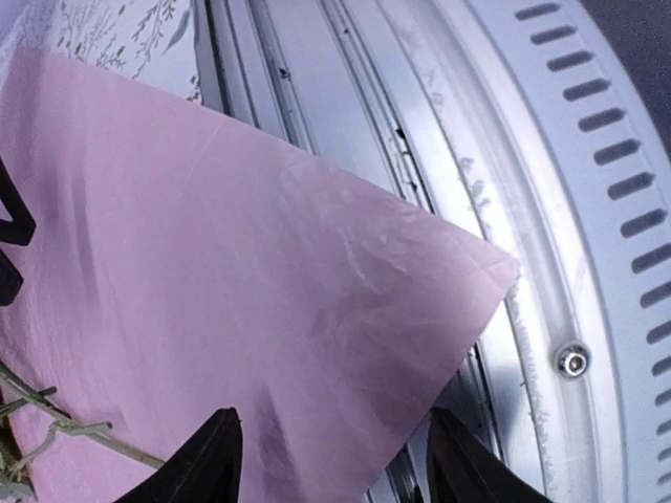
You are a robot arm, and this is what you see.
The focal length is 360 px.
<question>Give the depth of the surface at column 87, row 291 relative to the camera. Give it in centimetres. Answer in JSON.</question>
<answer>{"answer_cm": 16.8}</answer>
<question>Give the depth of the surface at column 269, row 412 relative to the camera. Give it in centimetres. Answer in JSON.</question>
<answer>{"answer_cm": 12.1}</answer>
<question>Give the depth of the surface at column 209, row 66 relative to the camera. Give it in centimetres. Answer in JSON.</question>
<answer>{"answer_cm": 13.9}</answer>
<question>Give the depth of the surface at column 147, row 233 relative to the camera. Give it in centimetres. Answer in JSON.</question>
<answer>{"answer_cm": 14.8}</answer>
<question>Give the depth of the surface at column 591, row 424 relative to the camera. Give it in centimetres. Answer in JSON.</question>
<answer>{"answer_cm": 7.9}</answer>
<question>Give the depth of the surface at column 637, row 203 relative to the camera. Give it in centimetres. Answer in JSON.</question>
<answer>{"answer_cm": 7.8}</answer>
